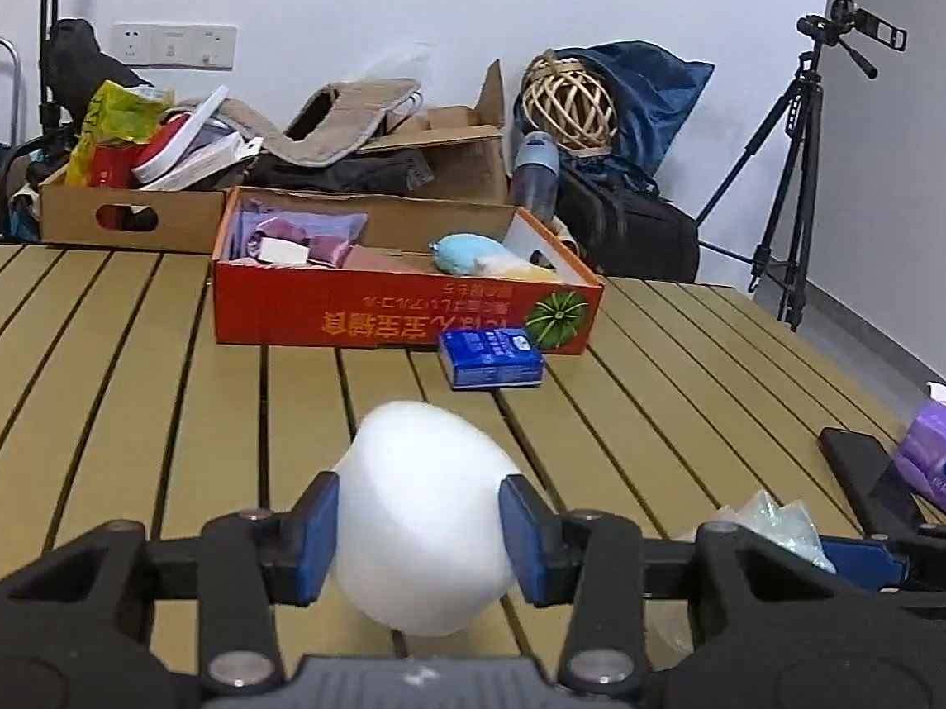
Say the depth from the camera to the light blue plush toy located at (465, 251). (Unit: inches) 25.6 inches
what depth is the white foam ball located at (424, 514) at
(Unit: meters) 0.139 meters
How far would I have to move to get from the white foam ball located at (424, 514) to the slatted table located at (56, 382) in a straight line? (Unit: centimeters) 37.2 centimeters
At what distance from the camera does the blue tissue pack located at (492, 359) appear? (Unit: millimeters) 478 millimeters
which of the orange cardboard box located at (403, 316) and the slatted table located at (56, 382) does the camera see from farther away The orange cardboard box
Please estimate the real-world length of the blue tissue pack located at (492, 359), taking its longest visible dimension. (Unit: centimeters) 8.1 centimeters
